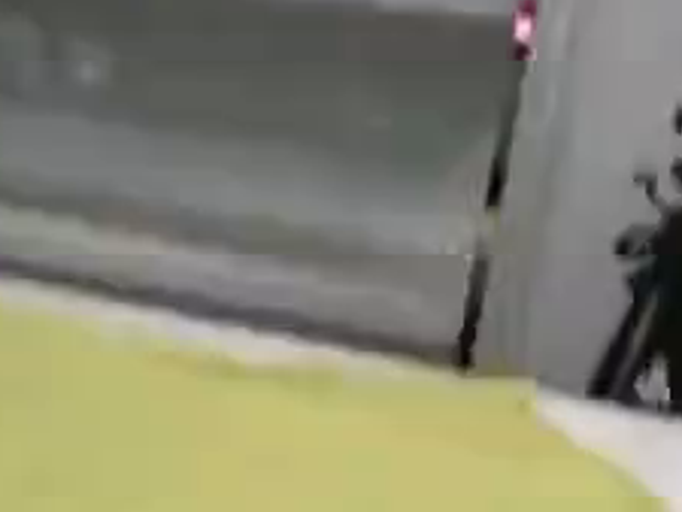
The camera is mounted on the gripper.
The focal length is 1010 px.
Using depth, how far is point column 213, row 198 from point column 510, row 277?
About 0.58 m.
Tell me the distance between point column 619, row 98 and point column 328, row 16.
About 0.55 m.
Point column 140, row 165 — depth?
About 1.30 m.
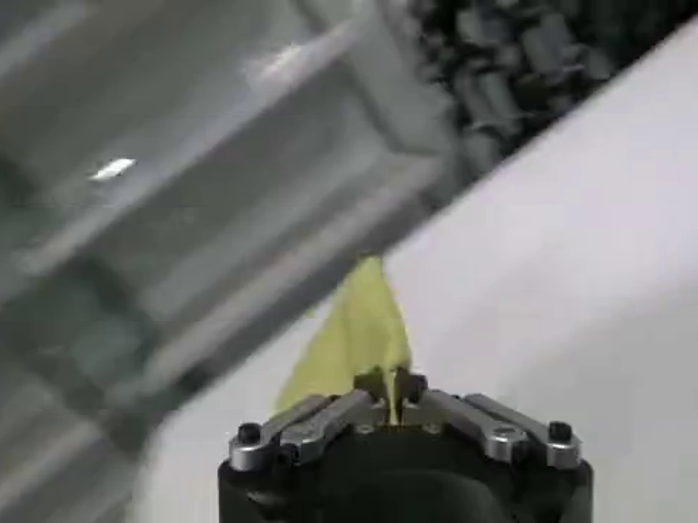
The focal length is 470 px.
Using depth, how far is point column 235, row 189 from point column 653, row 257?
About 1.19 m.
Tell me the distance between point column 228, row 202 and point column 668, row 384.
About 1.27 m.
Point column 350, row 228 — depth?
About 1.12 m.
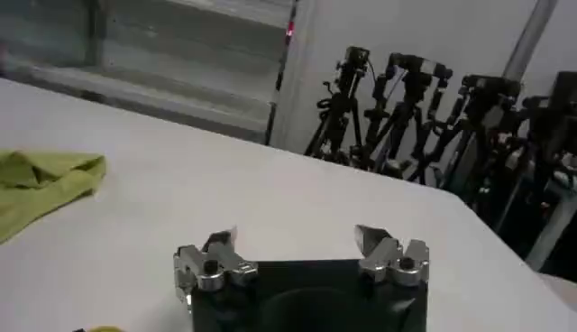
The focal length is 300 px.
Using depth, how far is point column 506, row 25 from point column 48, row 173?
About 1.82 m.
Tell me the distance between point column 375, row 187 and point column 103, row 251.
About 0.45 m.
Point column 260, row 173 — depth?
About 0.50 m.
